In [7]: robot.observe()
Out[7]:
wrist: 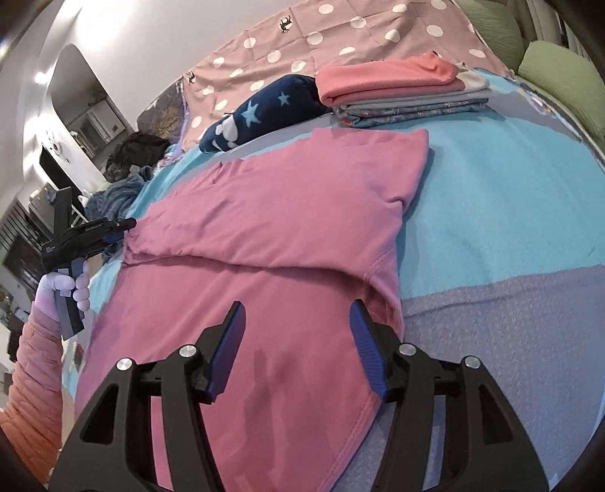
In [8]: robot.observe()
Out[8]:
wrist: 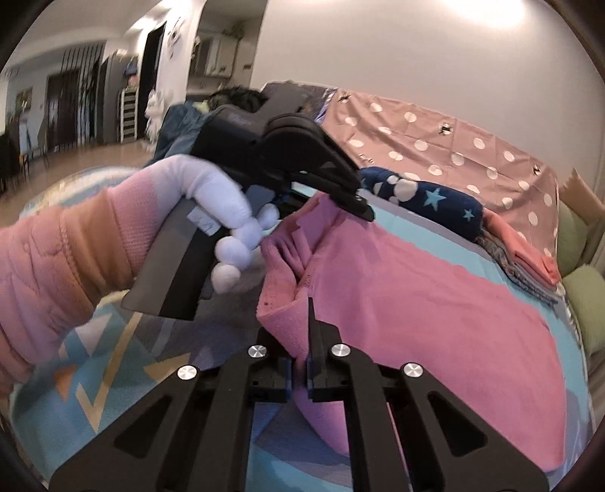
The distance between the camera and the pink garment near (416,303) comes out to 0.208 metres.
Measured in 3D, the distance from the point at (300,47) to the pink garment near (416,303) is 1.832 metres.
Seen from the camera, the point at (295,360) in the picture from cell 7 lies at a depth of 0.112 metres.
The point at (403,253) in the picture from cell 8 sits 0.288 metres from the camera.
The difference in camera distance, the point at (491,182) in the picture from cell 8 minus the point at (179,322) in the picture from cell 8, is 0.649 metres.
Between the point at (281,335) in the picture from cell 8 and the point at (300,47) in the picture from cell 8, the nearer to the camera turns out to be the point at (281,335) in the picture from cell 8.
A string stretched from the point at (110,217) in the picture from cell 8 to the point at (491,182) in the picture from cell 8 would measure 1.277 metres.
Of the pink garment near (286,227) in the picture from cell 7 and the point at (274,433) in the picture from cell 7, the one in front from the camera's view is the point at (274,433) in the picture from cell 7.
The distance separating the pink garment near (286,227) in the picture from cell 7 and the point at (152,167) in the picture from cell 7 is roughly 1.190 metres.
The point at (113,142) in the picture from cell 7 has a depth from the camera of 2.581 metres.
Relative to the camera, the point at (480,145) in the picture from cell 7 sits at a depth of 0.161 metres.
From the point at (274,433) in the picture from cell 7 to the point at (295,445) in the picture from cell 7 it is 0.013 metres.
